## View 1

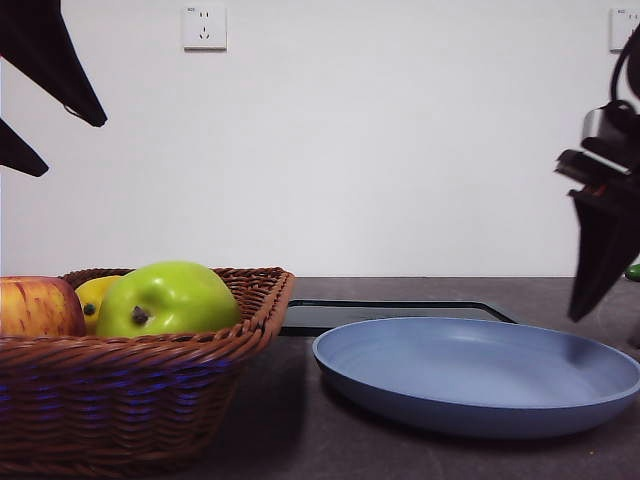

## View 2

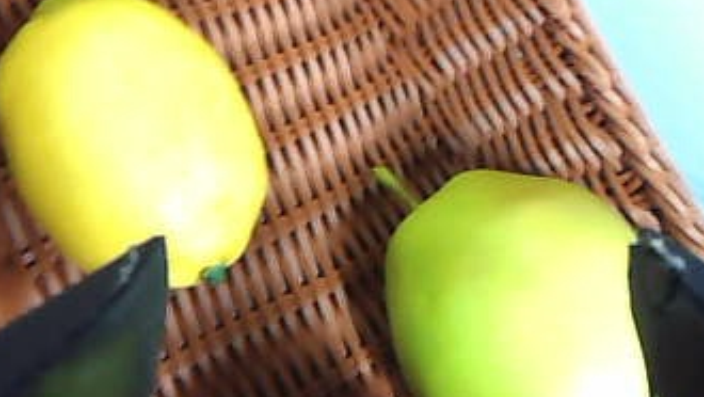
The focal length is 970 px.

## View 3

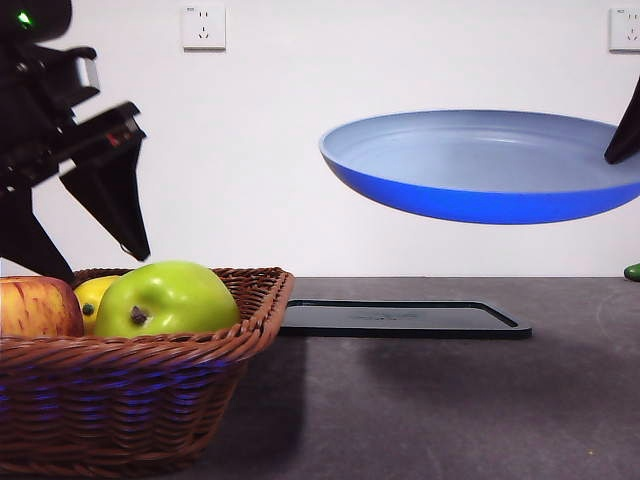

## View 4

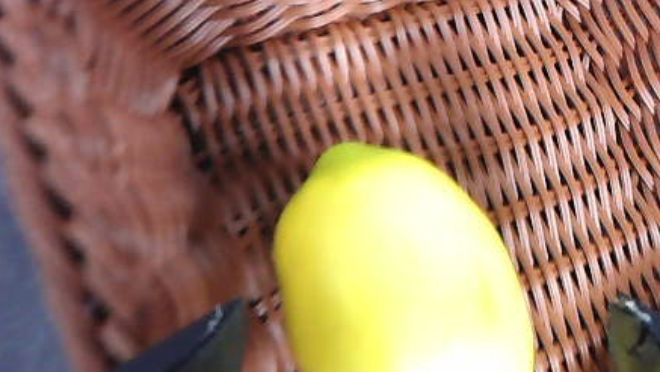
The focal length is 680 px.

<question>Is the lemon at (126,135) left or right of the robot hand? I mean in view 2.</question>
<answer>left</answer>
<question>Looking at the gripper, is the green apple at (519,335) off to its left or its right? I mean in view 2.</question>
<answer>right</answer>
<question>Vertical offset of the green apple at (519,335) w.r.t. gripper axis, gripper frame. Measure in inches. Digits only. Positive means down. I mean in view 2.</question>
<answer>+2.8</answer>
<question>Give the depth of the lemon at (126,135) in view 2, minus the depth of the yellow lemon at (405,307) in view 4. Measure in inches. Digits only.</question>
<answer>2.8</answer>
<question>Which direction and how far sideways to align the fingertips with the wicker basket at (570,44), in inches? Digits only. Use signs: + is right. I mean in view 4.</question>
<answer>+1.9</answer>
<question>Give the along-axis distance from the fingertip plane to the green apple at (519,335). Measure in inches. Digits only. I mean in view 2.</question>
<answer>3.2</answer>
